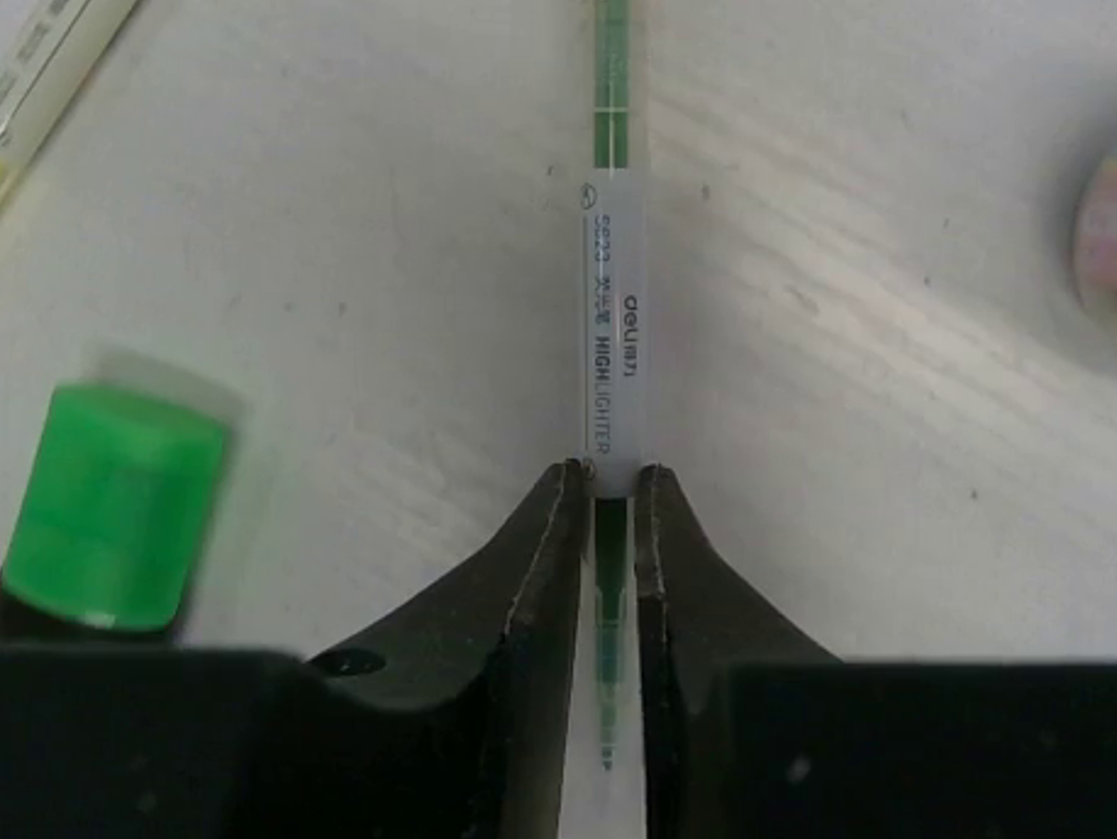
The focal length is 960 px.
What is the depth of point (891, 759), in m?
0.032
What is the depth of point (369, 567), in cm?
16.1
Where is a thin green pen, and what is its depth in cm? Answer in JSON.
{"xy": [610, 201], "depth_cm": 15.3}
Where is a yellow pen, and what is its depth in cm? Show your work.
Position in the image: (91, 3)
Opposite edges: (16, 47), (77, 88)
Apparent span = √((77 - 16)² + (88 - 47)²) = 73 px
Physical span ≈ 1.1 cm
Depth = focal length × physical span / apparent span = 960 × 1.1 / 73 = 14.5 cm
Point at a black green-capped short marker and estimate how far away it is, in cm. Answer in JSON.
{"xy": [128, 467], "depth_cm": 14.3}
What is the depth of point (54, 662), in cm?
3.4
